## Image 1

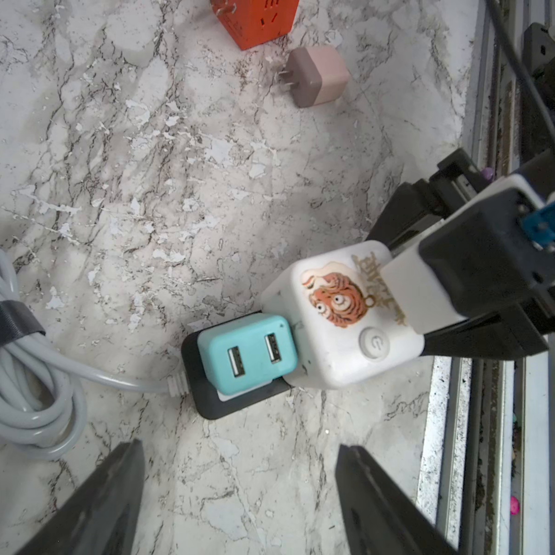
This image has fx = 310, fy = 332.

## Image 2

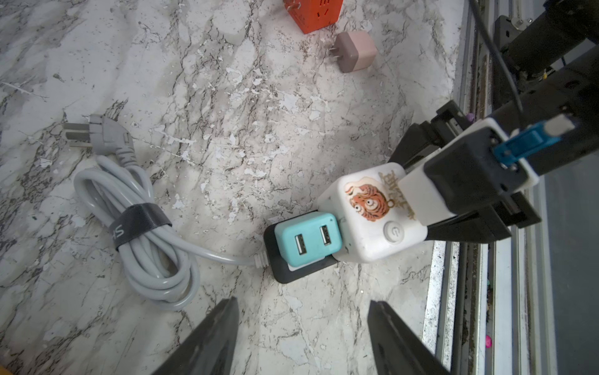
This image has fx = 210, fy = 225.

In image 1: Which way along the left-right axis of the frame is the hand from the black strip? Right
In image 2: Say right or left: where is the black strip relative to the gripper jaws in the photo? Left
